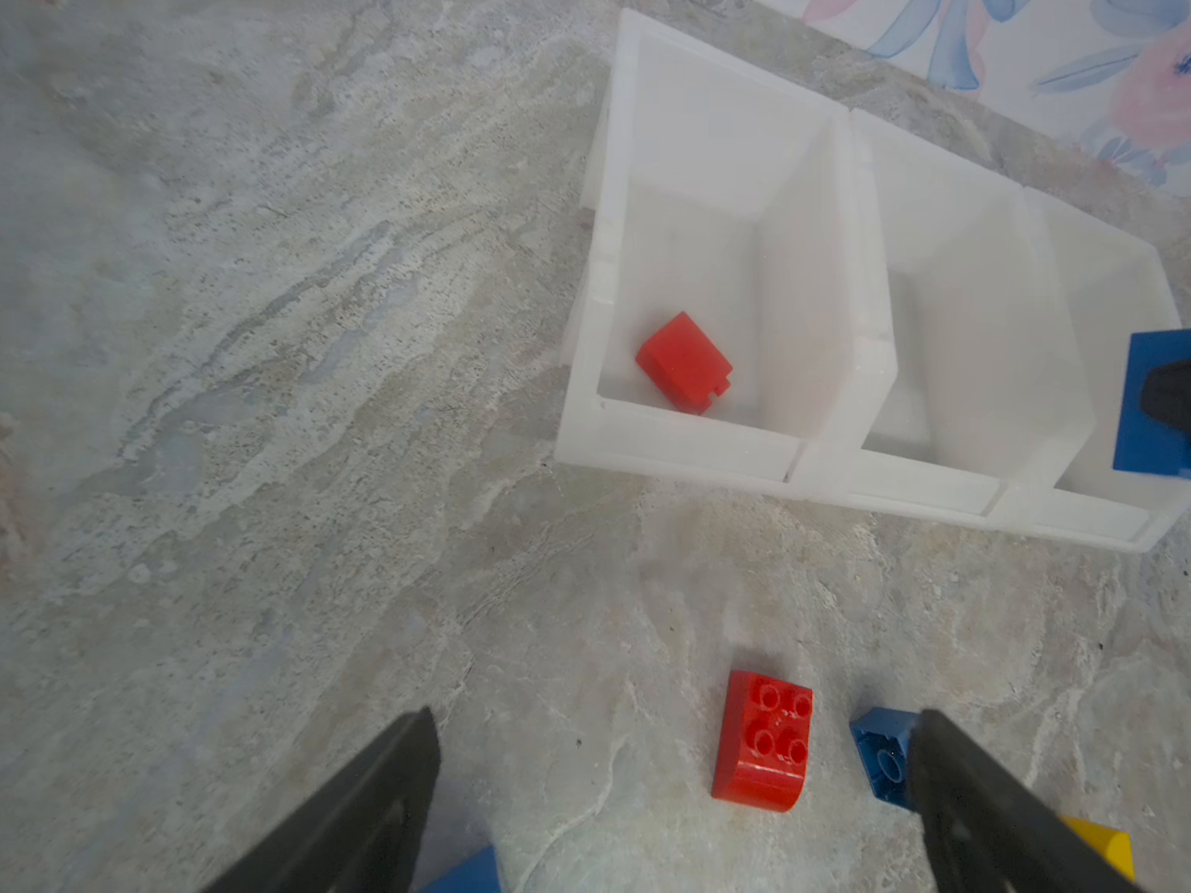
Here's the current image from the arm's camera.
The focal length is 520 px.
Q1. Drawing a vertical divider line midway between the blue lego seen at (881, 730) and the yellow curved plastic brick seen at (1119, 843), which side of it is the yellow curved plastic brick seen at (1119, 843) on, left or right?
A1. right

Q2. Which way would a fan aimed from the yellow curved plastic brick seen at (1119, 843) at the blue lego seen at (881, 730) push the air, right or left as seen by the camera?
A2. left

